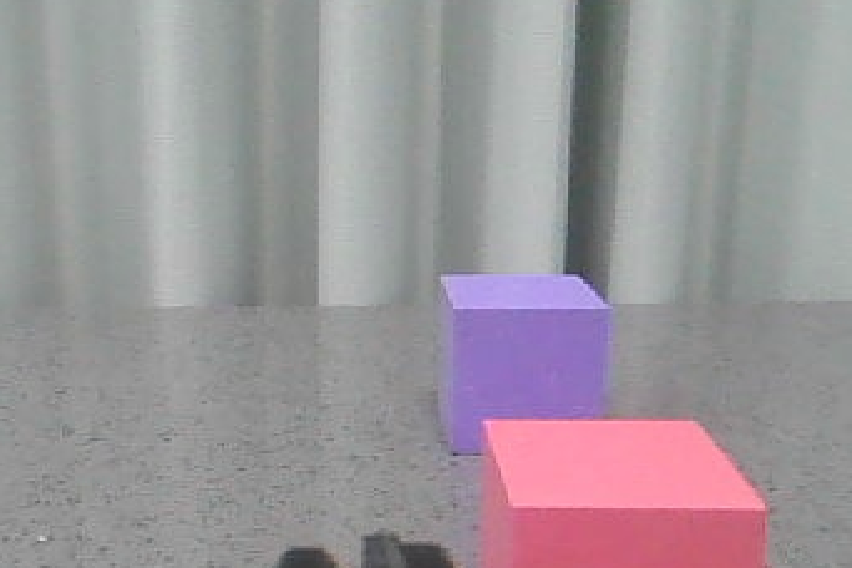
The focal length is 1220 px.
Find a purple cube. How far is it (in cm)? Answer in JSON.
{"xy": [521, 335], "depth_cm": 47.5}
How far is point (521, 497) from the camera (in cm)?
29.1
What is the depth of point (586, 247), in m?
0.750
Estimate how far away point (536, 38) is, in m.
0.693
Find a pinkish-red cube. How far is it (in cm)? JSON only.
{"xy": [621, 526], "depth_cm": 28.6}
